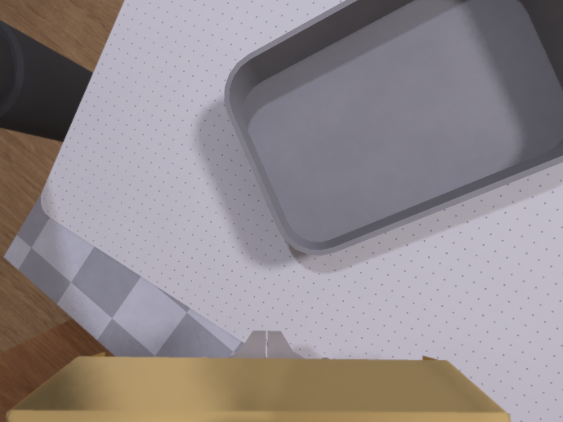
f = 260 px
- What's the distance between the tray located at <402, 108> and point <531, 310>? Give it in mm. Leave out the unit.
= 169
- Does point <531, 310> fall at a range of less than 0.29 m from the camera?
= yes
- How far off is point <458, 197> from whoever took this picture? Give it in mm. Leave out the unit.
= 159
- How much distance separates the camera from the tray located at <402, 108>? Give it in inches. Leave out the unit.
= 7.6
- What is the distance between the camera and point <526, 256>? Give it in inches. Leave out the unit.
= 7.4
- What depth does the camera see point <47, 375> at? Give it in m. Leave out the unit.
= 0.370
